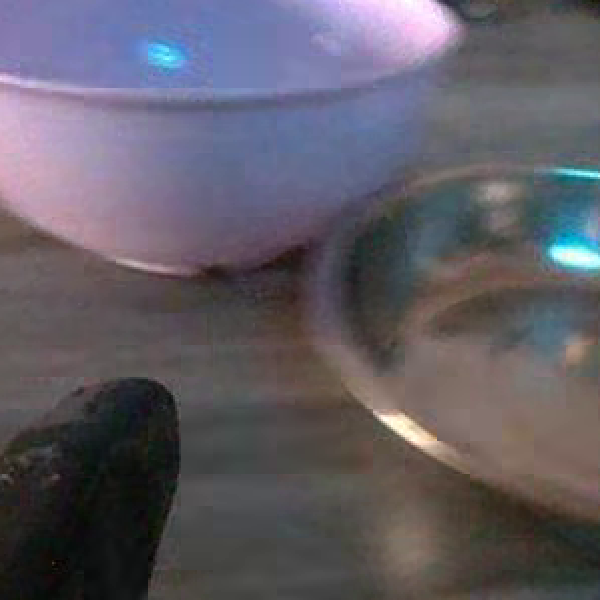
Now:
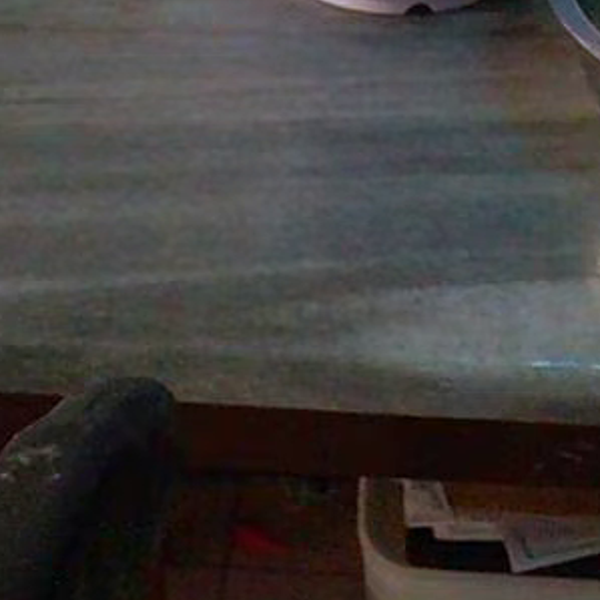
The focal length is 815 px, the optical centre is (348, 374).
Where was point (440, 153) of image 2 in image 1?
[212, 449]
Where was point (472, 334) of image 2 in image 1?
out of view
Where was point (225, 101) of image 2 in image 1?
out of view
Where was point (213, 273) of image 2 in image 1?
out of view
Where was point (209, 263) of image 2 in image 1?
out of view
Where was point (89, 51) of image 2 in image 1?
out of view
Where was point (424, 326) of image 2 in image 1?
out of view
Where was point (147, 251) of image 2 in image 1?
out of view
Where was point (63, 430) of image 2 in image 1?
on the gripper
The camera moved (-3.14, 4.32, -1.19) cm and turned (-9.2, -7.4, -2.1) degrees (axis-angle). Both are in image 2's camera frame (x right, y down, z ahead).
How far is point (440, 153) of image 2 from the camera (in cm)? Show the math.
In image 1: (212, 449)
Lens distortion: small
Without the rotation = (212, 449) rotated by (9.2, 7.4, 2.1) degrees = (319, 315)
Shift in y = 315 − 153 = 162 px
Pixels from centre = 315 − 374 = -59 px
Depth = (focal length × move down − pixels from centre × move ahead) ÷ shift = (815 × 4.32 − (-59) × (-1.19)) ÷ 162 = (3520.8 − 70.21) ÷ 162 = 3450.59 ÷ 162 = 21.3 cm
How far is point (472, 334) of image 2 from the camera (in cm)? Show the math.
In image 1: out of view, so can't triangulate
Depth by eye ≈ 17.4 cm
